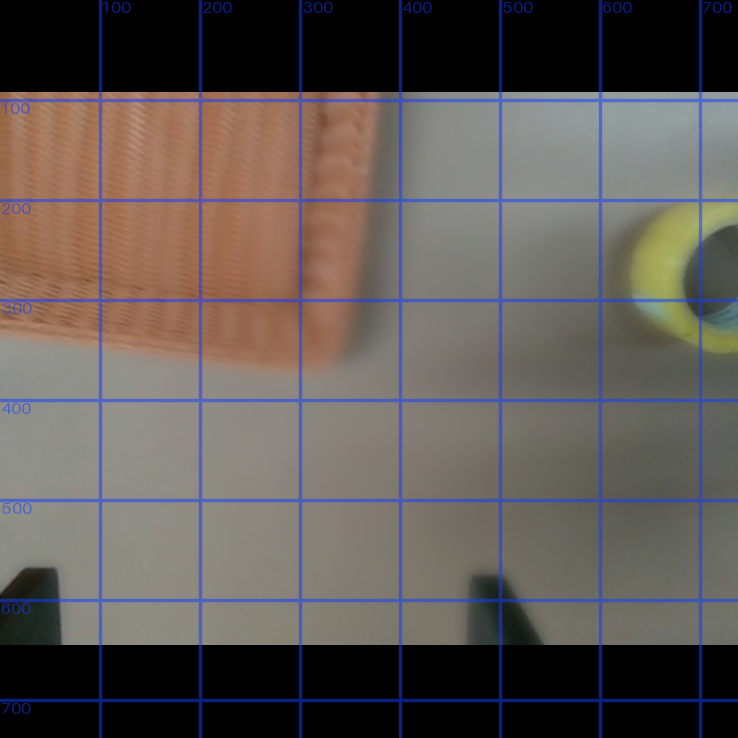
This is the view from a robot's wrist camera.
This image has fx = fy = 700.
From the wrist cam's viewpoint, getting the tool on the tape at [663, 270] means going up.
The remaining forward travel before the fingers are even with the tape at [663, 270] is 13.5 in.
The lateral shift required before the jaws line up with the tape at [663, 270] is 10.4 in to the right.
